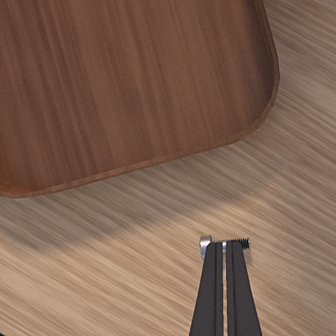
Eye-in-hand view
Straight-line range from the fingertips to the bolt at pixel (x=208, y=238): 3.0in.
